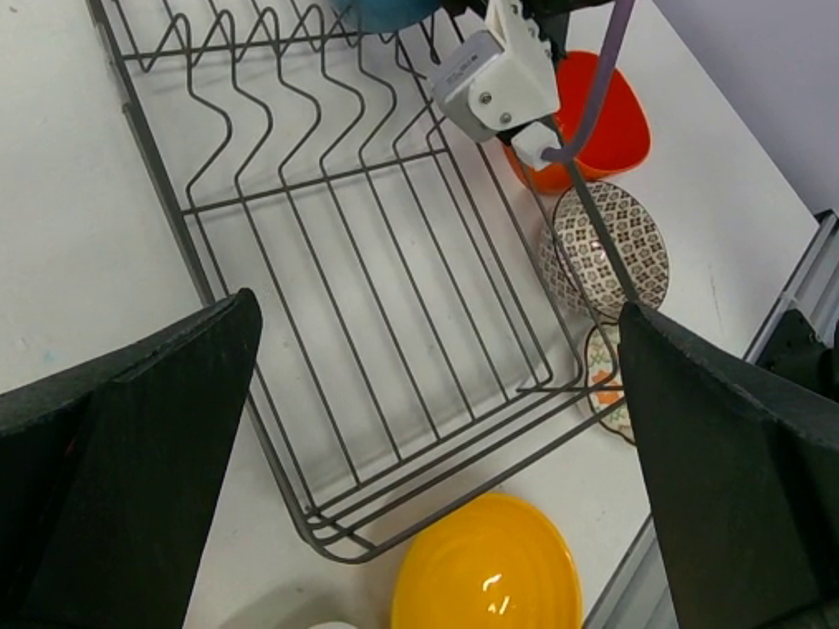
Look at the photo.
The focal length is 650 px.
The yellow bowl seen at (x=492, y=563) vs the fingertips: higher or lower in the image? In the image, the yellow bowl seen at (x=492, y=563) appears lower than the fingertips.
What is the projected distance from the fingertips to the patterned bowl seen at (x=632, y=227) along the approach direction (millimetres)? 270 millimetres along the approach axis.
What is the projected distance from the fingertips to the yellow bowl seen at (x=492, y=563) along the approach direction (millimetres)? 17 millimetres along the approach axis.
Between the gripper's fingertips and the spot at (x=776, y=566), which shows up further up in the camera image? In the camera image, the gripper's fingertips appear further up.
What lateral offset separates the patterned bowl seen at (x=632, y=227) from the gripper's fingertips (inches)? My estimate is 5.7 inches to the right.
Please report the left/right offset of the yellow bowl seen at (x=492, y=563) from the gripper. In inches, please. 1.0 inches to the right, roughly.
